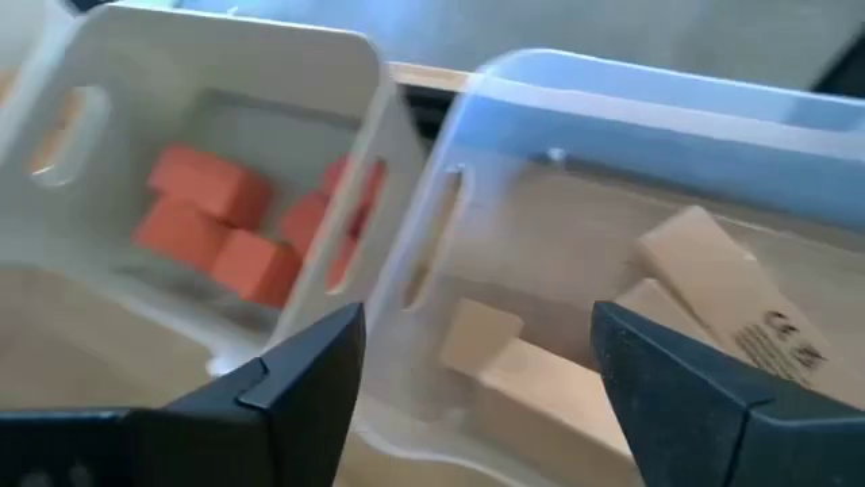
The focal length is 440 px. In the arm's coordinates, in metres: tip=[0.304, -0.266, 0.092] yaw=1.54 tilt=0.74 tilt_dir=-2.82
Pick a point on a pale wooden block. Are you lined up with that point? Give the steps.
Pale wooden block: at (484, 329)
Spot straight below the gripper: (534, 355)
Offset right in the image ≈ -0.023 m
Offset up in the image ≈ 0.013 m
Image right, in the arm's axes = (cos(yaw), sin(yaw)) = (cos(1.54), sin(1.54)) = (0.031, 1.000)
Image up, in the arm's axes = (-sin(yaw), cos(yaw)) = (-1.000, 0.031)
Move = offset right × image right + offset up × image up = -0.023 × (0.031, 1.000) + 0.013 × (-1.000, 0.031) = (-0.014, -0.023) m
Target = tip + move = (0.304, -0.266) + (-0.014, -0.023) = (0.290, -0.289) m
Distance to move = √((-0.014)² + (-0.023)²) = 0.027 m
Lined up (within 0.02 m)? 0.027 ≥ 0.02, so no
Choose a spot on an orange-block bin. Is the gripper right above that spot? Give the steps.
Orange-block bin: at (257, 268)
Spot straight below the gripper: (534, 355)
Offset right in the image ≈ -0.129 m
Offset up in the image ≈ 0.042 m
Image right, in the arm's axes = (cos(yaw), sin(yaw)) = (cos(1.54), sin(1.54)) = (0.031, 1.000)
Image up, in the arm's axes = (-sin(yaw), cos(yaw)) = (-1.000, 0.031)
Move = offset right × image right + offset up × image up = -0.129 × (0.031, 1.000) + 0.042 × (-1.000, 0.031) = (-0.046, -0.128) m
Target = tip + move = (0.304, -0.266) + (-0.046, -0.128) = (0.258, -0.394) m
Distance to move = √((-0.046)² + (-0.128)²) = 0.136 m
Lined up (within 0.02 m)? 0.136 ≥ 0.02, so no
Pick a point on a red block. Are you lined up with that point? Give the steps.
Red block: at (304, 215)
Spot straight below the gripper: (534, 355)
Offset right in the image ≈ -0.111 m
Offset up in the image ≈ 0.073 m
Image right, in the arm's axes = (cos(yaw), sin(yaw)) = (cos(1.54), sin(1.54)) = (0.031, 1.000)
Image up, in the arm's axes = (-sin(yaw), cos(yaw)) = (-1.000, 0.031)
Move = offset right × image right + offset up × image up = -0.111 × (0.031, 1.000) + 0.073 × (-1.000, 0.031) = (-0.076, -0.109) m
Target = tip + move = (0.304, -0.266) + (-0.076, -0.109) = (0.228, -0.375) m
Distance to move = √((-0.076)² + (-0.109)²) = 0.133 m
Lined up (within 0.02 m)? 0.133 ≥ 0.02, so no
